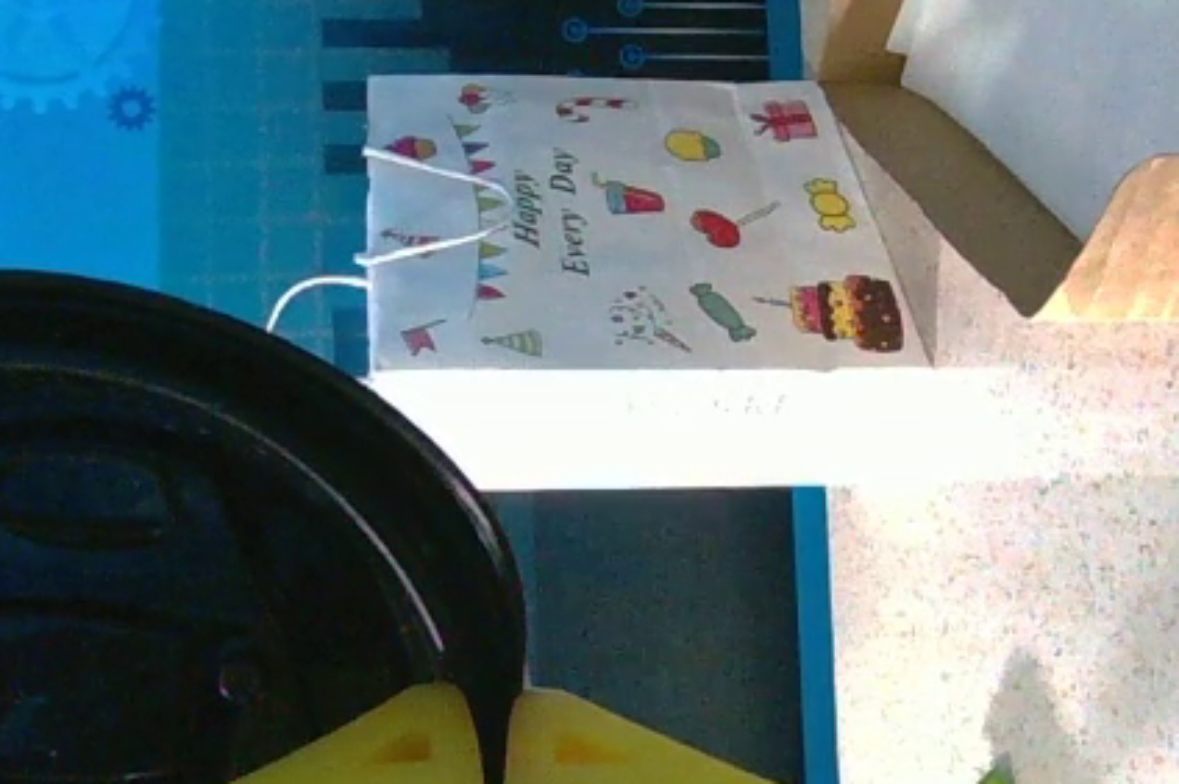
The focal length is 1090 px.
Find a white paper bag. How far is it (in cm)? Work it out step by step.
Location: (679, 254)
Edge pixels: (373, 283), (896, 283)
Size in pixels = 896 - 373 = 523 px
Physical size ≈ 26.7 cm
Distance = focal length × physical size / size in pixels = 1090 × 26.7 / 523 = 55.6 cm
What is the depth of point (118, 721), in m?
0.095
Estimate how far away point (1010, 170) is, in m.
0.441
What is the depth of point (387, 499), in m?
0.091
